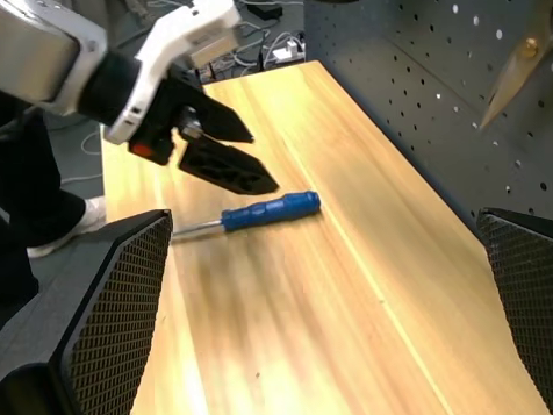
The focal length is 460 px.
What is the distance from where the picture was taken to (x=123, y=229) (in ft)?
0.29

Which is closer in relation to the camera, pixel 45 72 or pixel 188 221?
pixel 45 72

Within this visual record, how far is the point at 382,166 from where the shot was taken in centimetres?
43.9

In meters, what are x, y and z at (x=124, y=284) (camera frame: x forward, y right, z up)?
(0.079, -0.026, -0.013)

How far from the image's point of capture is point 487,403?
0.28 meters

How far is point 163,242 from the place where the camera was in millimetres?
100

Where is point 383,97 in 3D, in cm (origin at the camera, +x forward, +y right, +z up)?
(46.0, 10.9, 11.2)

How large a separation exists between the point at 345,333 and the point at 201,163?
0.499 feet

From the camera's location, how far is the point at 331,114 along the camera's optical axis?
0.51 metres

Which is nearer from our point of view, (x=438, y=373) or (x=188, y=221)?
(x=438, y=373)

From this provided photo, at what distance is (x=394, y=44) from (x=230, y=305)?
27.2 cm

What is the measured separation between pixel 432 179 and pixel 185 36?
257mm

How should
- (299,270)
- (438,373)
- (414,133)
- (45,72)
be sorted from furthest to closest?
1. (414,133)
2. (299,270)
3. (438,373)
4. (45,72)

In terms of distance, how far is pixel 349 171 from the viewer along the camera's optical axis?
438 mm

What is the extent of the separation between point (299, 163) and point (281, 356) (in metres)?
0.20

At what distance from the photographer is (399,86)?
0.42 metres

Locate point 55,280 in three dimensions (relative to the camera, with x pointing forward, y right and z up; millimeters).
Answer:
(72, -35, -11)

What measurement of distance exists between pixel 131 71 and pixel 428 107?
9.65 inches

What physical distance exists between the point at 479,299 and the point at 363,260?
0.284 ft

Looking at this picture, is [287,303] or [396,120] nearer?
[287,303]

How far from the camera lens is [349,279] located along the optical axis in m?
0.35

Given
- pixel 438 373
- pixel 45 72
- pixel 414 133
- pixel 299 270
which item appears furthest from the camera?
pixel 414 133

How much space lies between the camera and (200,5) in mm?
274
